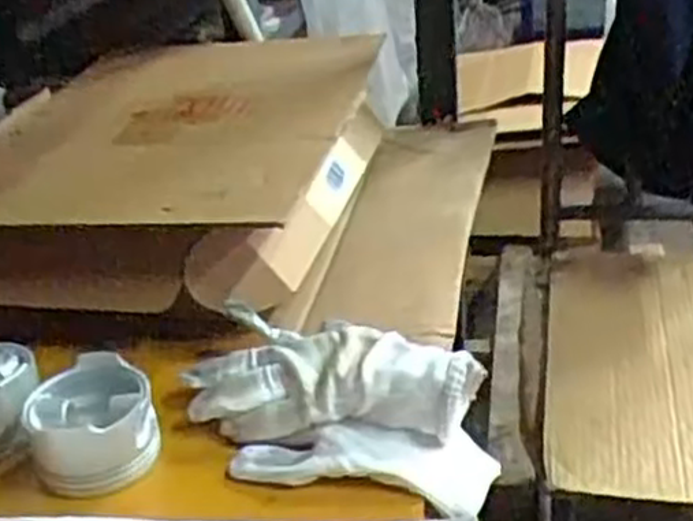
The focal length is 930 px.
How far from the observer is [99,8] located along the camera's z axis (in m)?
1.179

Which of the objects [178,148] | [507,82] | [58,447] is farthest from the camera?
[507,82]

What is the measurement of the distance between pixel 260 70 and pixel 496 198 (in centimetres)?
109.1

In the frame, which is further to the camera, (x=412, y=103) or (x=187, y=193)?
(x=412, y=103)

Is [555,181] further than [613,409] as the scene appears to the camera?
Yes

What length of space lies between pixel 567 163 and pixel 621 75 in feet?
0.435

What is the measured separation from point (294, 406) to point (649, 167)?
0.777 m

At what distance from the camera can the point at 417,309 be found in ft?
2.390

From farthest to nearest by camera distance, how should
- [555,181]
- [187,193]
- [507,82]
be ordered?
[507,82], [555,181], [187,193]

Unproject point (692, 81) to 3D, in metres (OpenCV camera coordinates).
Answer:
(0.417, -0.216, 1.129)

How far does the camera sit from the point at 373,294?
0.744 metres

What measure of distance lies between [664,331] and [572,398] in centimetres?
16.2

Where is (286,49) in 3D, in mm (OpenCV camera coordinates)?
(-62, -218, 956)

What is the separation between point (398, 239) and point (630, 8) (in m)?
0.460

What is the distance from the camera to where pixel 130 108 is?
86.6 cm

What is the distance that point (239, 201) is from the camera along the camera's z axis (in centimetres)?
66.6

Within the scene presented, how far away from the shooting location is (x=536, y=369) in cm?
107.1

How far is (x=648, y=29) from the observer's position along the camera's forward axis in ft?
3.547

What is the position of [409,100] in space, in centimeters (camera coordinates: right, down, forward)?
(13.9, -35.3, 204.7)

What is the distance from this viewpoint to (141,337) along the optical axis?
704mm

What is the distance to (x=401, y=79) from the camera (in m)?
1.941

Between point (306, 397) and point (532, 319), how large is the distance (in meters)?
0.616

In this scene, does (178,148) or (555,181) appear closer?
(178,148)
